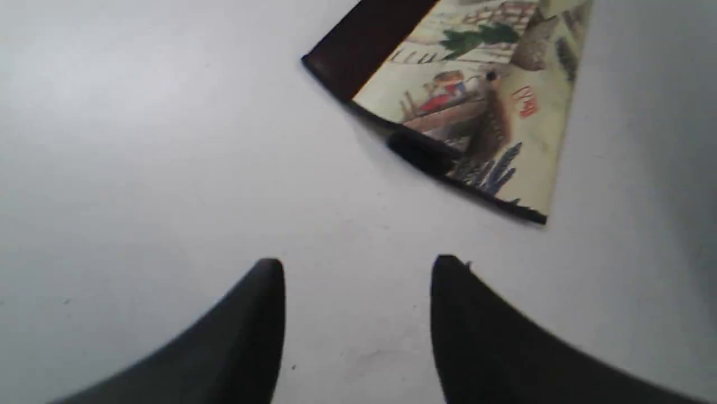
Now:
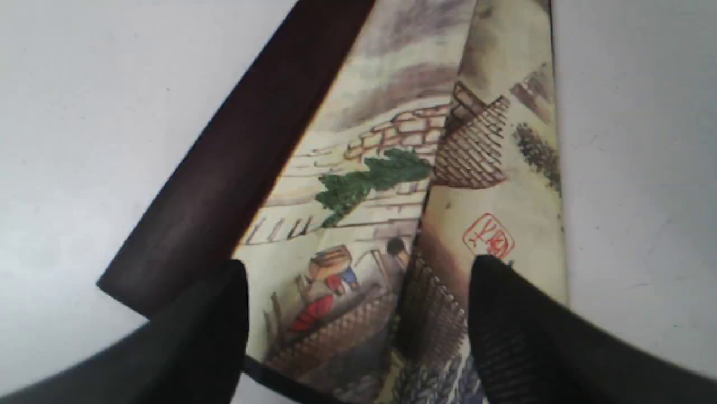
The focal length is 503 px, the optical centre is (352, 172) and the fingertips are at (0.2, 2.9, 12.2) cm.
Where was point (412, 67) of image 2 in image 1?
out of view
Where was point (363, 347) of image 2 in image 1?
[465, 122]
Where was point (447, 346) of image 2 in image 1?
[488, 153]
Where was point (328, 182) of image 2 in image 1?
[450, 35]
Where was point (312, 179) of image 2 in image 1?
[438, 31]
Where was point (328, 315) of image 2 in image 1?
[446, 104]
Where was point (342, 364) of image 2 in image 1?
[451, 129]
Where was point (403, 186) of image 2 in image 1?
[502, 44]
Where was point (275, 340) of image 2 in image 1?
[409, 113]
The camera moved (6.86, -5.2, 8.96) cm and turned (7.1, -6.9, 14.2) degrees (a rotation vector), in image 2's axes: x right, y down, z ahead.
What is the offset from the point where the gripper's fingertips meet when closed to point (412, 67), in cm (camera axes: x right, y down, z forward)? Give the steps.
Match in image 1: out of view, so can't triangulate
Depth ≈ 16.8 cm
Right of the camera = (x - centre x) * depth / focal length = (412 - 352) * 16.8 / 503 = 2.0 cm
Down from the camera = (y - centre y) * depth / focal length = (67 - 172) * 16.8 / 503 = -3.5 cm
Offset = (right, down, depth) - fingertips = (2.0, -3.5, 16.8) - (0.2, 2.9, 12.2) = (1.8, -6.4, 4.6) cm
Would closing now pinch that exact spot? no
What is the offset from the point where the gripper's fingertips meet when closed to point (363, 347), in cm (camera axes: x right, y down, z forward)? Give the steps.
Match in image 1: (465, 122)
Lens distortion: small
With the camera's turn undone = (465, 122) rotated by (-7.1, 6.9, -14.2) degrees = (520, 149)
Parallax in y = 149 - 347 = -198 px
Pixels from centre = 149 - 172 = -23 px
Depth = (focal length * move down - pixels from centre * move ahead) / parallax = (503 * (-5.2) - (-23) * 8.96) / (-198) = (-2615.6 - (-206.08)) / (-198) = -2409.52 / (-198) = 12.2 cm
Right of the camera = (x - centre x) * depth / focal length = (363 - 352) * 12.2 / 503 = 0.3 cm
Down from the camera = (y - centre y) * depth / focal length = (347 - 172) * 12.2 / 503 = 4.2 cm
Offset = (right, down, depth) - fingertips = (0.3, 4.2, 12.2) - (0.2, 2.9, 12.2) = (0.1, 1.3, 0.0) cm
Would closing now pinch that exact spot? maybe
